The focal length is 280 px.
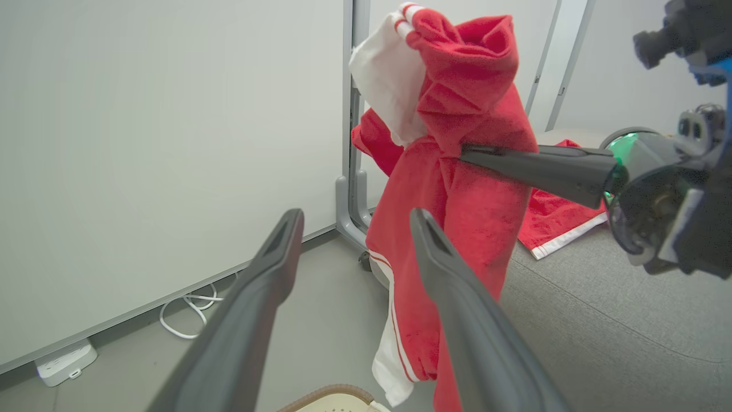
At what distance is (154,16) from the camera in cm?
43.4

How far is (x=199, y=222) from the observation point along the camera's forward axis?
62.1cm

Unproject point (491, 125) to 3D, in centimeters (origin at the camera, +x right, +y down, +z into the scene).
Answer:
(6.9, -4.0, 15.4)

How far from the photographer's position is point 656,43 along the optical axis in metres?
0.11

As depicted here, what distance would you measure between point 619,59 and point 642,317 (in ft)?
4.05

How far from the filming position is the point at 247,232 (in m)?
0.71

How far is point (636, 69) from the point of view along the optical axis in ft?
3.36

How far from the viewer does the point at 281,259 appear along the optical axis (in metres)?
0.08

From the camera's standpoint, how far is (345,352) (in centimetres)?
62.1

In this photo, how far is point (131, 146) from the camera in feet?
1.59

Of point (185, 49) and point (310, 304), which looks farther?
point (310, 304)

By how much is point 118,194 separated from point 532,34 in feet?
4.86

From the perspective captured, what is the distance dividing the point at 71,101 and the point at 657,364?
857mm

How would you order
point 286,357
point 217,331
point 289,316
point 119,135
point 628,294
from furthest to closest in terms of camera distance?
point 289,316 > point 286,357 > point 119,135 > point 628,294 > point 217,331

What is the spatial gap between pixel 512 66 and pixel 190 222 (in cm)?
67.6

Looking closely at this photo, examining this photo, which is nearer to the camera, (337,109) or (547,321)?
(547,321)

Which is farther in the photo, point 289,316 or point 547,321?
point 289,316

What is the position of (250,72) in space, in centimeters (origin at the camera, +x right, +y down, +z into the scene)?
(-23.9, -25.6, 56.5)

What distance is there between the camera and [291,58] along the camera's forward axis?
60.8 centimetres

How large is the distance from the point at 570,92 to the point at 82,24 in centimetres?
164.5

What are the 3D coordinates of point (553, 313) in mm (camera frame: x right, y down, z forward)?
(241, 150, 355)

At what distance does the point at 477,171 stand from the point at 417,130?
0.05 metres

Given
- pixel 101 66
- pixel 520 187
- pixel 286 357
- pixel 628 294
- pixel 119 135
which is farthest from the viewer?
pixel 286 357
